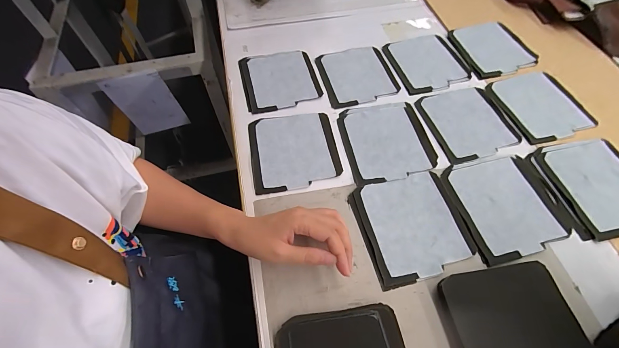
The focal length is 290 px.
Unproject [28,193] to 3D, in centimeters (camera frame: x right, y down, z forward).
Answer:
(-20.3, 1.4, 19.9)

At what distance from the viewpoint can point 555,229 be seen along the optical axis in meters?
0.388

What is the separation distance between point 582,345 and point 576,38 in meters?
0.561

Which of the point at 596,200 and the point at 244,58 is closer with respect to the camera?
the point at 596,200

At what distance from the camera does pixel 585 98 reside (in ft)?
1.647

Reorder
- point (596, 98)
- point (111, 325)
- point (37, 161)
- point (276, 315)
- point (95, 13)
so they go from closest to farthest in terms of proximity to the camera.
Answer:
point (37, 161)
point (111, 325)
point (276, 315)
point (596, 98)
point (95, 13)

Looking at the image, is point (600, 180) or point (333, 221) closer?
point (333, 221)

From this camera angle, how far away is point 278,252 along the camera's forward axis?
0.309 meters

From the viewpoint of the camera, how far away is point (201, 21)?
77.1 cm

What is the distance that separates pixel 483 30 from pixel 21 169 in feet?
2.404

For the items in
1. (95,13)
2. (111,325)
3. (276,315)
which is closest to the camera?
(111,325)

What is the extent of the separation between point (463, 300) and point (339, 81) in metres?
0.377

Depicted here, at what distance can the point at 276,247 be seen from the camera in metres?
0.310

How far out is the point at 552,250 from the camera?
37.1 cm

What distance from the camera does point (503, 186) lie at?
416 mm

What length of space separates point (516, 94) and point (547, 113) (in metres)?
0.056

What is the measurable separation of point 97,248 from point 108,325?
0.214 feet

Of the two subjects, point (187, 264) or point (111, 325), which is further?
point (187, 264)

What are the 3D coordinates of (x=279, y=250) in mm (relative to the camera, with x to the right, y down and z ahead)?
(-32, 82, 309)

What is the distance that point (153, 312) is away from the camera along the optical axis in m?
0.261

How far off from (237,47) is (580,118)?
1.972 feet

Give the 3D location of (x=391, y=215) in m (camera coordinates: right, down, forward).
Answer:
(0.111, 0.056, 0.393)

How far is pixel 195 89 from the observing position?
1.068 m
